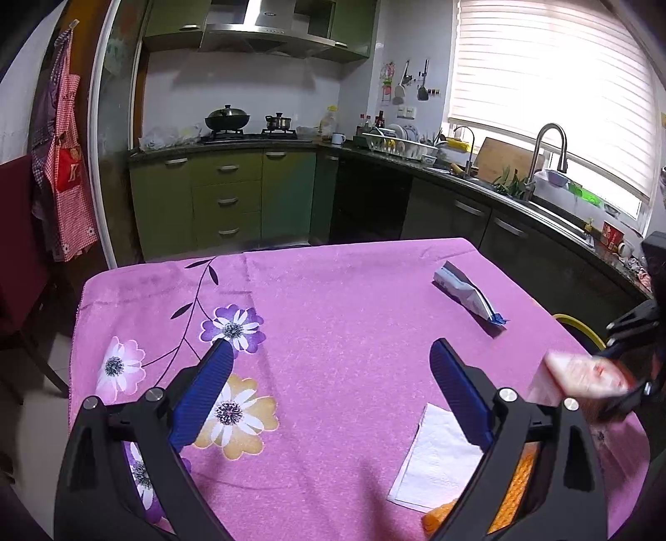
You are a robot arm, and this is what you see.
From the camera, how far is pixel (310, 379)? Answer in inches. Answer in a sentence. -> Pixel (310, 379) is at a depth of 7.7 inches.
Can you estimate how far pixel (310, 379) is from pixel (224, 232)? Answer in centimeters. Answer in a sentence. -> The direct distance between pixel (224, 232) and pixel (310, 379) works out to 162.6 centimeters.
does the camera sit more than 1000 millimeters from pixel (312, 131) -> yes
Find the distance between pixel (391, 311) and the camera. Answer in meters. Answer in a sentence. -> The z-distance from the camera to pixel (391, 311) is 0.280 meters.
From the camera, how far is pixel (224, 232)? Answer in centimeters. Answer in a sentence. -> Pixel (224, 232) has a depth from the camera of 161.6 centimeters.
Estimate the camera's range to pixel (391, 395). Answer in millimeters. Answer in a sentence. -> The distance from the camera to pixel (391, 395) is 190 millimeters.
